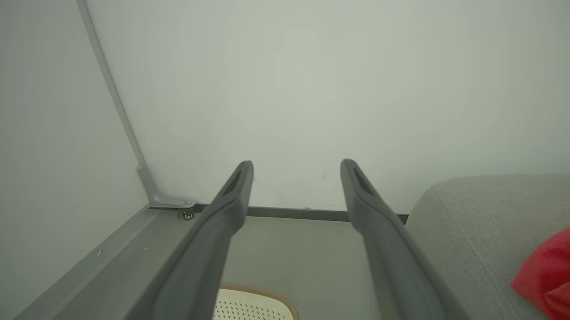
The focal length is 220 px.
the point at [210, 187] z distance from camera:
942 mm
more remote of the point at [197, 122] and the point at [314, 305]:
the point at [197, 122]
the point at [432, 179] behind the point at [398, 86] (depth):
108 mm
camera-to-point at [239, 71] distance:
682 mm
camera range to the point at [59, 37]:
634 mm
